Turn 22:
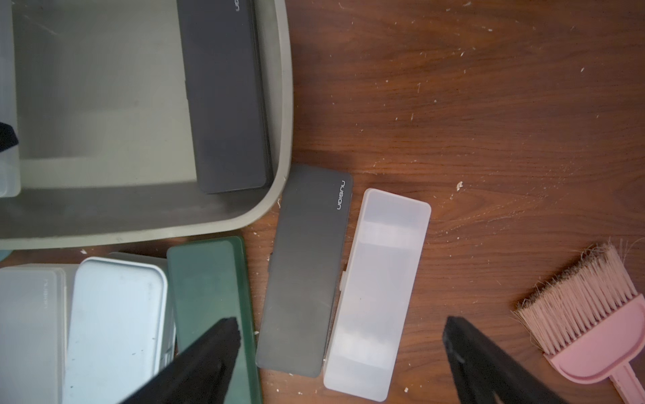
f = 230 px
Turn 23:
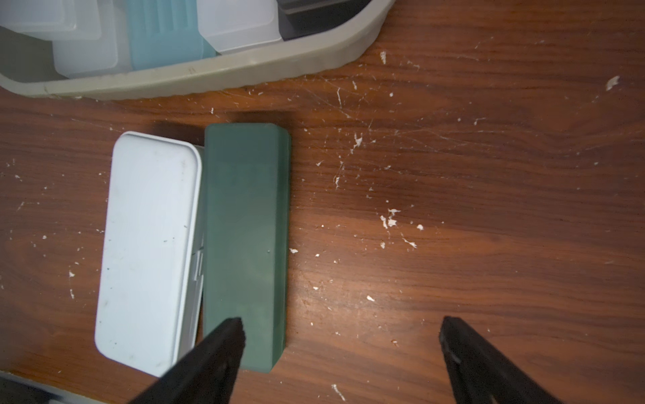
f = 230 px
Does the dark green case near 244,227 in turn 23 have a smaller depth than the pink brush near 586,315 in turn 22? yes
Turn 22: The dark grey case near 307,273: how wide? about 2.9 inches
